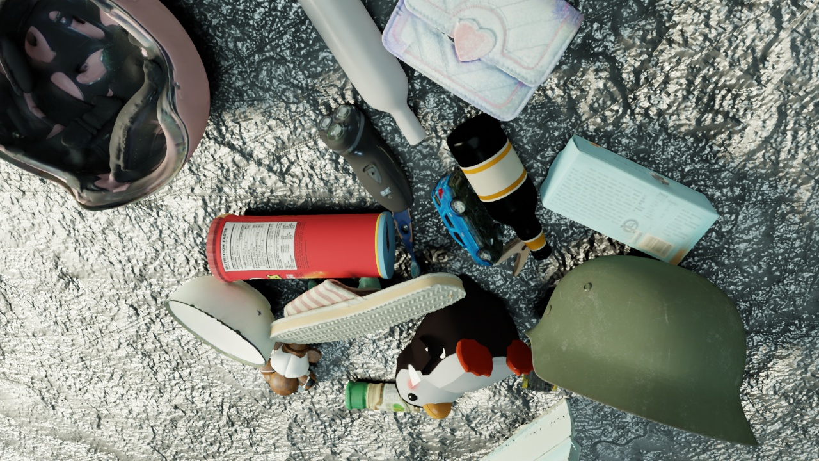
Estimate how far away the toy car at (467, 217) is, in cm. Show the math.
Edge pixels: (440, 178), (497, 261)
Real size ≈ 11.7 cm
Apparent size = √((497 − 440)² + (261 − 178)²) = 101 px
Focal length ≈ 590 px
Distance from the camera = focal length × real size / apparent size = 590 × 11.7 / 101 = 68.3 cm
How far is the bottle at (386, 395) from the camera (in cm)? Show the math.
Edge pixels: (345, 403), (419, 407)
Real size ≈ 11.0 cm
Apparent size = √((419 − 345)² + (407 − 403)²) = 74 px
Distance from the camera = focal length × real size / apparent size = 590 × 11.0 / 74 = 87.7 cm
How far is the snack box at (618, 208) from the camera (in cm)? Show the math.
Edge pixels: (550, 166), (701, 237)
Real size ≈ 18.3 cm
Apparent size = √((701 − 550)² + (237 − 166)²) = 167 px
Distance from the camera = focal length × real size / apparent size = 590 × 18.3 / 167 = 64.7 cm
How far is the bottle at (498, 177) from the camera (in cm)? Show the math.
Edge pixels: (465, 120), (546, 258)
Real size ≈ 17.8 cm
Apparent size = √((546 − 465)² + (258 − 120)²) = 160 px
Distance from the camera = focal length × real size / apparent size = 590 × 17.8 / 160 = 65.6 cm
